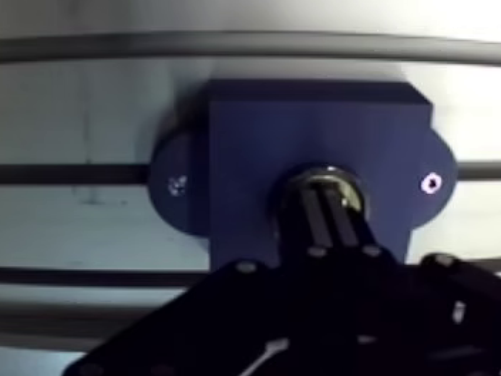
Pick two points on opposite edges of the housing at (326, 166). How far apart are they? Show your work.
Physical span ~ 11.7 cm
Edge pixels: (146, 178), (455, 158)
Apparent span = sqrt((455 - 146)**2 + (178 - 158)**2) = 310 px
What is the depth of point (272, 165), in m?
0.180
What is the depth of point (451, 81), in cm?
19.3
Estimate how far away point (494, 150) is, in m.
0.206
